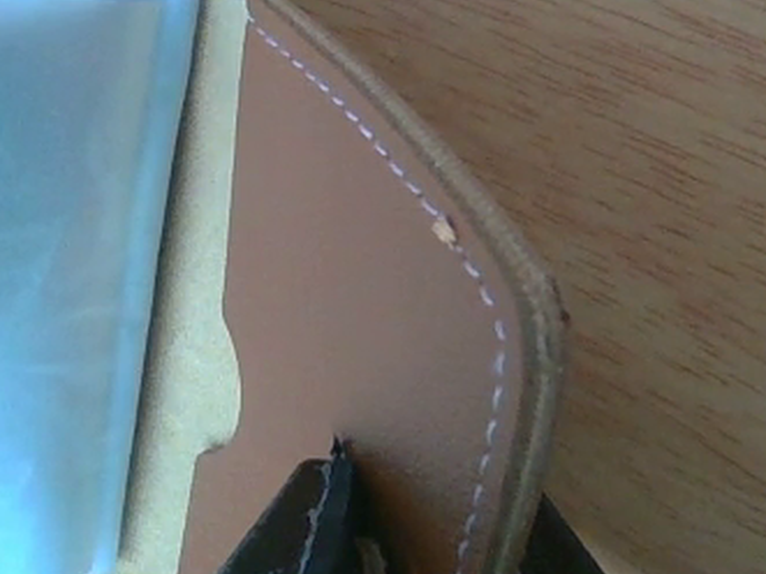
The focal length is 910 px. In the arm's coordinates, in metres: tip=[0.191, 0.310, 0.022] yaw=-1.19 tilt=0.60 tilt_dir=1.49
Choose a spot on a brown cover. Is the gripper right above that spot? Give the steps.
Brown cover: at (394, 318)
Spot straight below the gripper: (411, 508)
Offset right in the picture ~ 0.000 m
Offset up in the picture ~ 0.022 m
Picture right, in the arm's axes = (cos(yaw), sin(yaw)) = (cos(-1.19), sin(-1.19)) = (0.372, -0.928)
Picture up, in the arm's axes = (-sin(yaw), cos(yaw)) = (0.928, 0.372)
Move = offset right * picture right + offset up * picture up = 0.000 * (0.372, -0.928) + 0.022 * (0.928, 0.372) = (0.020, 0.008) m
Goal = tip + move = (0.191, 0.310) + (0.020, 0.008) = (0.211, 0.318) m
Distance to move = sqrt(0.020**2 + 0.008**2) = 0.022 m
Lined up (within 0.02 m)? 0.022 >= 0.02, so no
